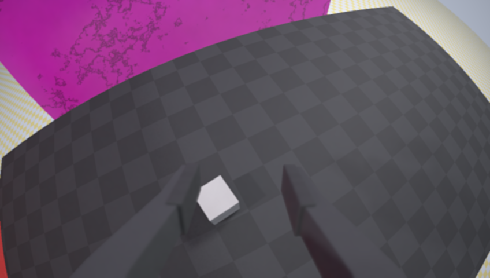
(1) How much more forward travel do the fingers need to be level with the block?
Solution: 86 mm
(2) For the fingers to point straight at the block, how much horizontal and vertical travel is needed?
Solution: left: 24 mm, down: 68 mm
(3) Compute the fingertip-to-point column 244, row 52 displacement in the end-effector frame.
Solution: right: 4 mm, up: 80 mm, forward: 285 mm
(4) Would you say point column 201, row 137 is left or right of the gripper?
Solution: left
